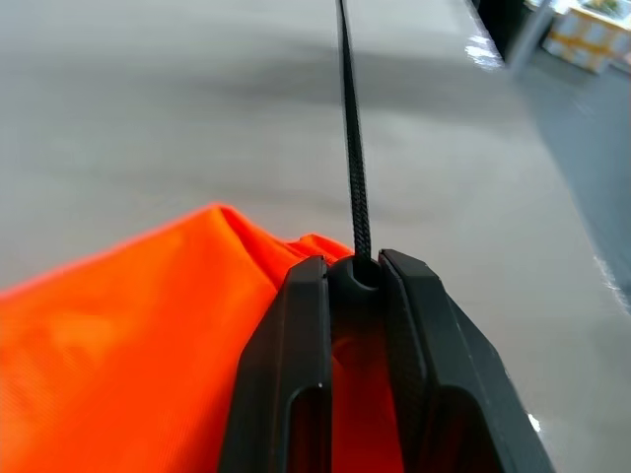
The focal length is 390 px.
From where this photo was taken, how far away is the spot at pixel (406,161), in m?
The spot at pixel (406,161) sits about 0.176 meters away.
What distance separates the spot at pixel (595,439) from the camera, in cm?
It's 11.0 centimeters away.
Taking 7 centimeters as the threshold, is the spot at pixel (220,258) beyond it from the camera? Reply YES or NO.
YES
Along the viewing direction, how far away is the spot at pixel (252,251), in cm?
Its depth is about 13.1 centimeters.
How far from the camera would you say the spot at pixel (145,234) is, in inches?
I'd say 5.3 inches.
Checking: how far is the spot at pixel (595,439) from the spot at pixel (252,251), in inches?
It's about 4.6 inches.
